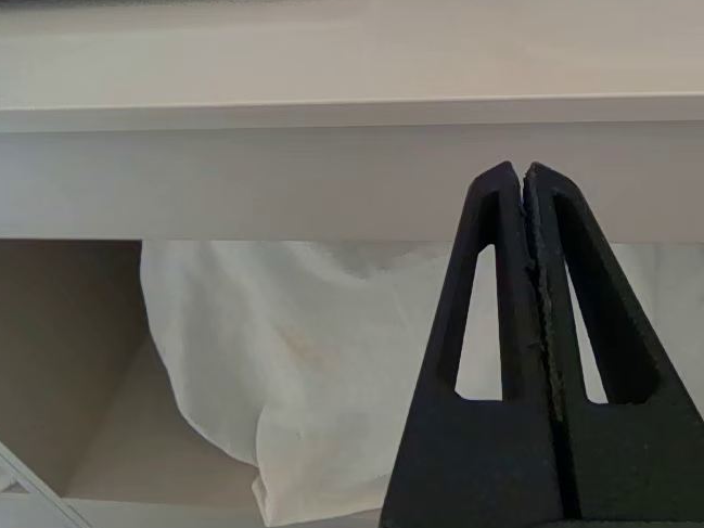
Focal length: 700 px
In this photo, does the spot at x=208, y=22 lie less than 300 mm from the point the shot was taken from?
No

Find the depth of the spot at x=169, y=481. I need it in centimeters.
Approx. 78.6 cm

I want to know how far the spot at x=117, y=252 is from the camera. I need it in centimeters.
Approx. 86.3 cm

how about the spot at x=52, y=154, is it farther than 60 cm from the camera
No

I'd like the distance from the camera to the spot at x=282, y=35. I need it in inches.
Approx. 15.0 in

